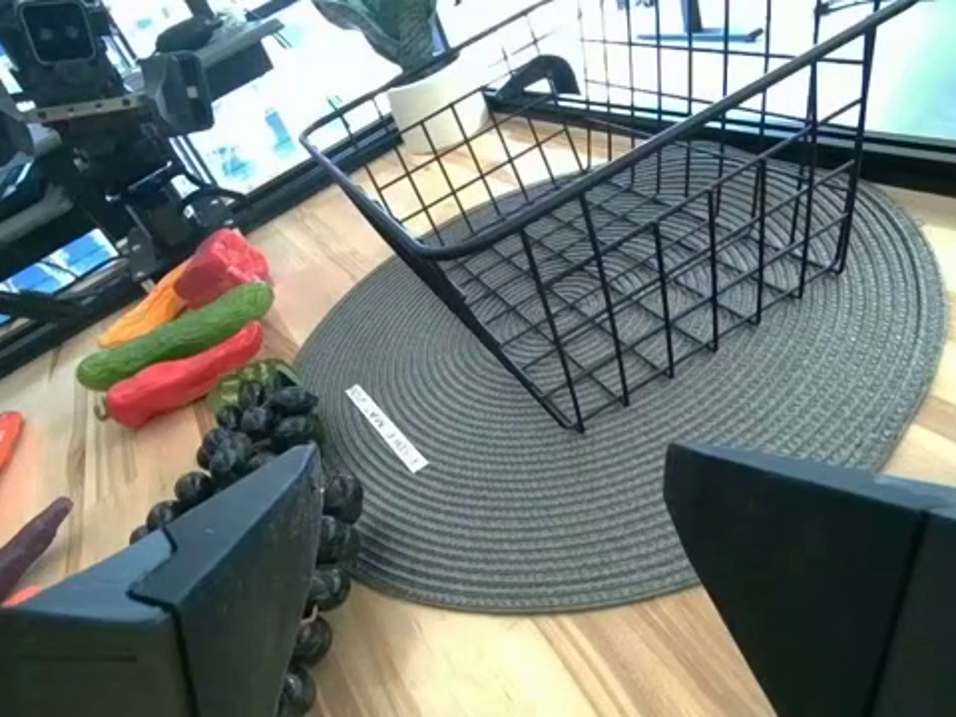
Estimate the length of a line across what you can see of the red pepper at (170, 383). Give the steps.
Actual size ≈ 11.8 cm
Edges: (110, 412), (261, 342)
Apparent size = √((261 − 110)² + (412 − 342)²) = 166 px
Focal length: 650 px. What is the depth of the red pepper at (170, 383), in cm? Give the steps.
Distance from the camera = focal length × actual size / apparent size = 650 × 11.8 / 166 = 46.2 cm
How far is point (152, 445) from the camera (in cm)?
45.1
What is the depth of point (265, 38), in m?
1.03
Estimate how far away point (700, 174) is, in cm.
44.8
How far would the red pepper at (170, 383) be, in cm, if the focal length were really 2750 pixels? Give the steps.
Distance from the camera = focal length × actual size / apparent size = 2750 × 11.8 / 166 = 195.5 cm
